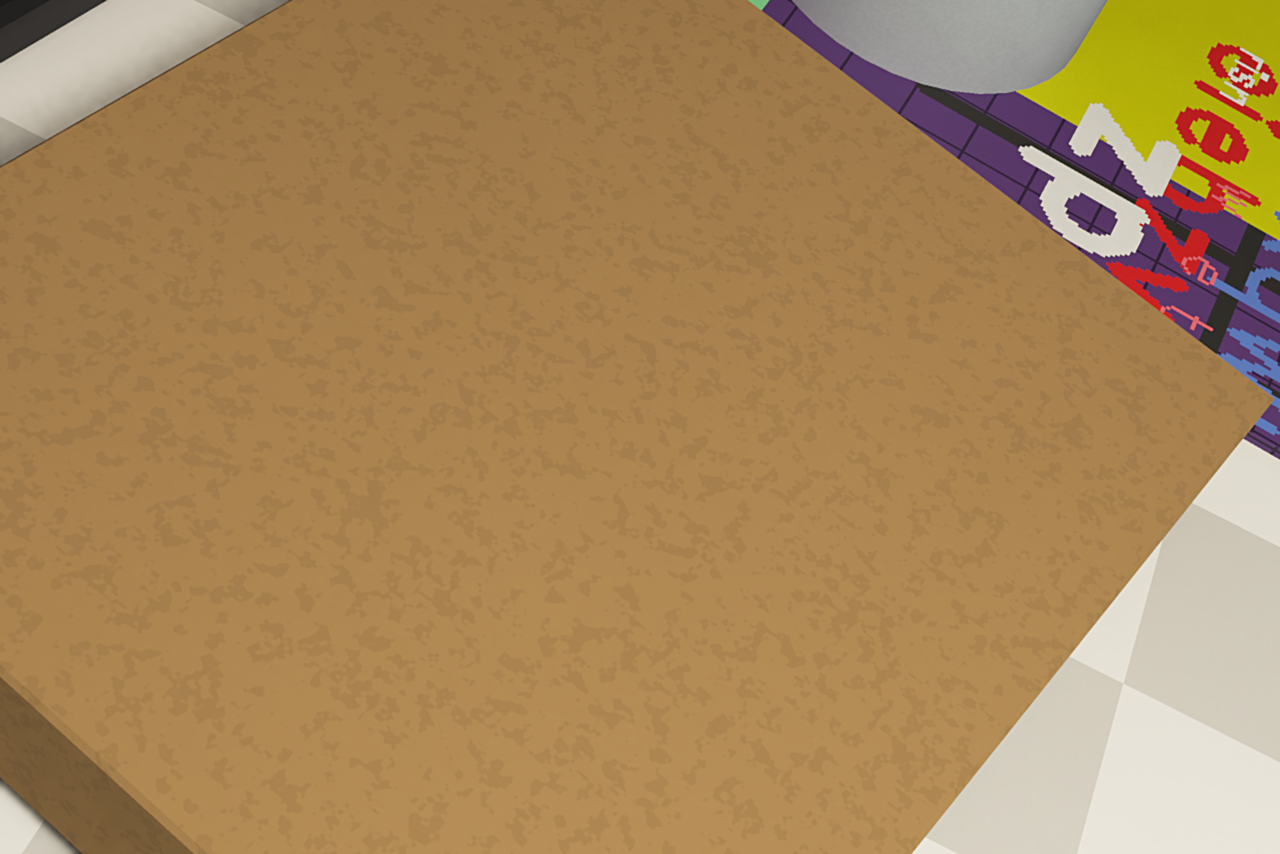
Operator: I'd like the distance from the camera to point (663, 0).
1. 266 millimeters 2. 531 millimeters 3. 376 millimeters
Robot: 3
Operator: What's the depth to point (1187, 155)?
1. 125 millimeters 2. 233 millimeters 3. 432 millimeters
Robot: 3
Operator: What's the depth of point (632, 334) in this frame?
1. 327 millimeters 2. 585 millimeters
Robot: 1
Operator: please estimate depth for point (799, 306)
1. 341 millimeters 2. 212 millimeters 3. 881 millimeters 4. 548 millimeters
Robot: 1
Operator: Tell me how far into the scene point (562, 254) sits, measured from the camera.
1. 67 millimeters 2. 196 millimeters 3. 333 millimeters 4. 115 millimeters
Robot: 3
